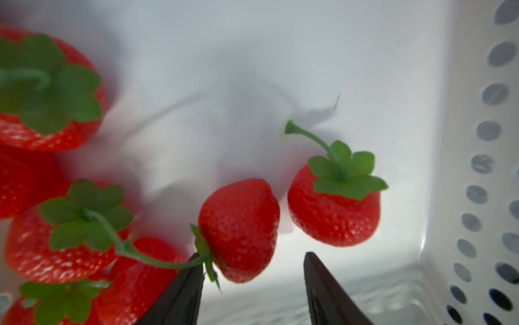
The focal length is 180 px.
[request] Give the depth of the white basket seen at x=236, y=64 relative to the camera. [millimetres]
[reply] 87
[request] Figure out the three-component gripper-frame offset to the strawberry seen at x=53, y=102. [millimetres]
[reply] 67 to the left; 77 up; 2 back
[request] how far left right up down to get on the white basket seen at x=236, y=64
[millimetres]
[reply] 9 to the left; 86 up
